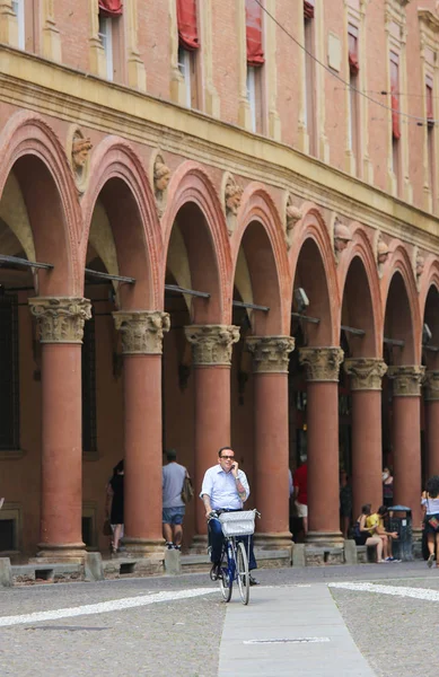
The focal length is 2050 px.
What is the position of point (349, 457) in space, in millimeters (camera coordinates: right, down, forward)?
(3186, 2923, 50344)

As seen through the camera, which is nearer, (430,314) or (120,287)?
(120,287)

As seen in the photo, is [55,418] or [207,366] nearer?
[55,418]

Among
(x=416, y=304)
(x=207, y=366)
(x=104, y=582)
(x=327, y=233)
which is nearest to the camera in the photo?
(x=104, y=582)

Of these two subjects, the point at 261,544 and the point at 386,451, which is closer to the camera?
the point at 261,544

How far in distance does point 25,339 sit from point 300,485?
809 centimetres

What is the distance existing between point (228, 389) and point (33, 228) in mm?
7017

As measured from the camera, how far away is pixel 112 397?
3791cm

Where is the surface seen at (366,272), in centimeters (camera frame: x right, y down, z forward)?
(301, -136, 4209)

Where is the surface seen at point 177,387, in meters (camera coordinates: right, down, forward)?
(-0.83, 0.98, 40.88)

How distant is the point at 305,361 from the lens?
128 feet

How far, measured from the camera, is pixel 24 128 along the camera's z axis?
26125 mm

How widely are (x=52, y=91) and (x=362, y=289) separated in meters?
16.5

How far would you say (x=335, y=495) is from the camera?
128 ft

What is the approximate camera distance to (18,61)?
26.1 metres

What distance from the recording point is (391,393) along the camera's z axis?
50.2 metres

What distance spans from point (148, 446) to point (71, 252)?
404 centimetres

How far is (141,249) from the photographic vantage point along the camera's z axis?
30094 millimetres

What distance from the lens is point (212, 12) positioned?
110ft

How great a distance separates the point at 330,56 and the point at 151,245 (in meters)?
11.3

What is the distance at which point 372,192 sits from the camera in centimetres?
4253

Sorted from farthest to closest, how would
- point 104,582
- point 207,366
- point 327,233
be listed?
point 327,233 → point 207,366 → point 104,582

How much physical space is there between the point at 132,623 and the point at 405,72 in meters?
30.4
